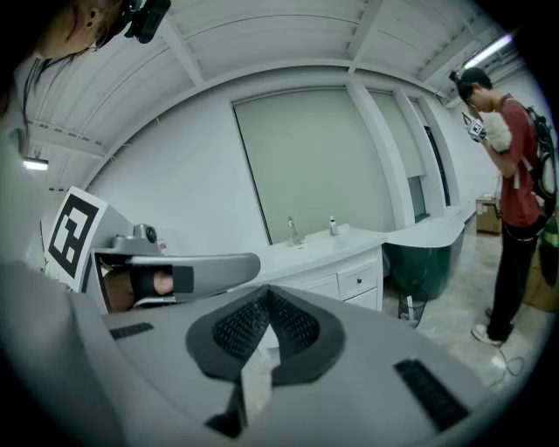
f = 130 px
How far does the camera sit from the spot at pixel (206, 179)? In m, please. Answer in JSON.
Answer:
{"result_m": 1.138}
Estimate the camera's range to the spot at pixel (275, 121). In m, please. Answer in JSON.
Answer:
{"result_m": 1.238}
Find the depth of the spot at pixel (193, 200). In m, please. Answer in JSON.
Answer:
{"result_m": 1.152}
Next, the distance between the spot at pixel (229, 210) and the spot at pixel (290, 120). In m, please. Answer in JSON.
Answer:
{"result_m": 1.189}
Tell me the distance from the viewpoint to the spot at pixel (348, 163). In m, please. Answer in JSON.
Answer:
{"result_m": 1.229}
the camera and the spot at pixel (229, 210) less than 2.5 m apart? Answer in JSON.
Answer:
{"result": true}
